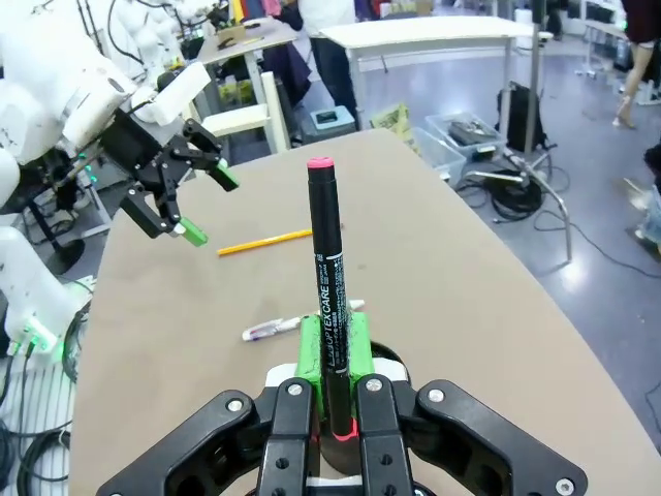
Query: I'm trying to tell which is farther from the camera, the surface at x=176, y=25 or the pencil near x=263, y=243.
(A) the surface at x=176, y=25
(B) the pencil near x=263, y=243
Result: A
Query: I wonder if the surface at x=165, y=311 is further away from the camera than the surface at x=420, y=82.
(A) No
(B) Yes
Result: A
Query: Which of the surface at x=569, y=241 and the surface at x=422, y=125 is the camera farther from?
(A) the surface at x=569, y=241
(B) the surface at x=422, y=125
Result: B
